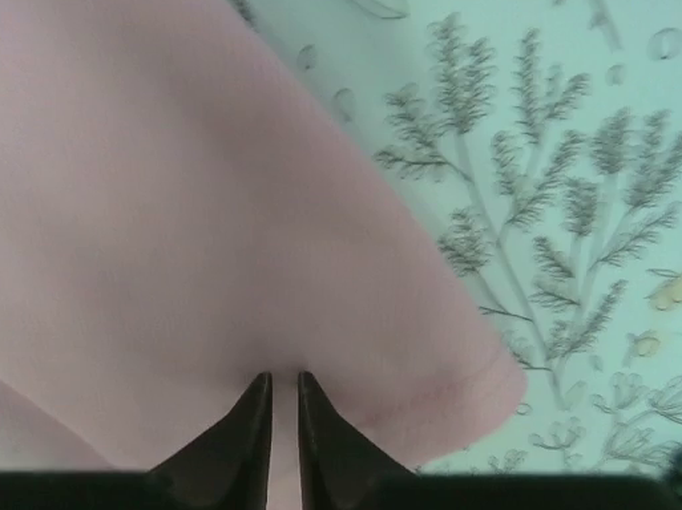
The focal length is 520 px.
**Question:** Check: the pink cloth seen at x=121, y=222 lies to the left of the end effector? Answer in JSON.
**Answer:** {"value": true}

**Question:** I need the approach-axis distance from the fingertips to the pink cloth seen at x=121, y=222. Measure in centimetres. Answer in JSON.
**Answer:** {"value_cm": 1.6}

